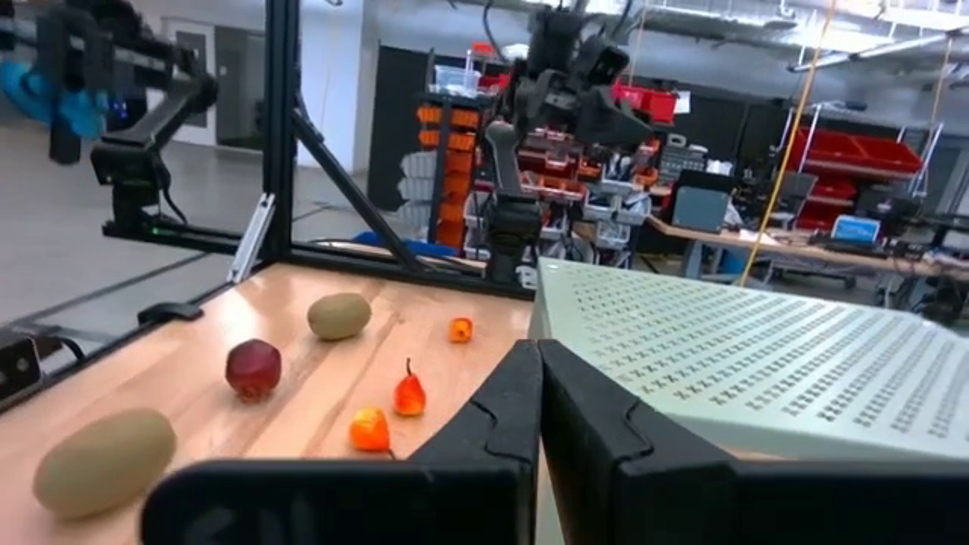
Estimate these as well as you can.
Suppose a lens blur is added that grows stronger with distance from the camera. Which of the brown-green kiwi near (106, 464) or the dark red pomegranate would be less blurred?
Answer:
The brown-green kiwi
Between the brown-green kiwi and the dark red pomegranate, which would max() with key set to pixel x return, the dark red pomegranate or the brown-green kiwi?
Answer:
The dark red pomegranate
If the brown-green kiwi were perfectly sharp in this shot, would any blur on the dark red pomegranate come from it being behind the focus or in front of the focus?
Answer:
Behind the focus
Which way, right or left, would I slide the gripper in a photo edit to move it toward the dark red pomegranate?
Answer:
Left
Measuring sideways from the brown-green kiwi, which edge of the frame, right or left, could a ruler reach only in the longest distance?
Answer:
Right
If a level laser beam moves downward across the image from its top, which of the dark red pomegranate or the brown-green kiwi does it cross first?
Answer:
The dark red pomegranate
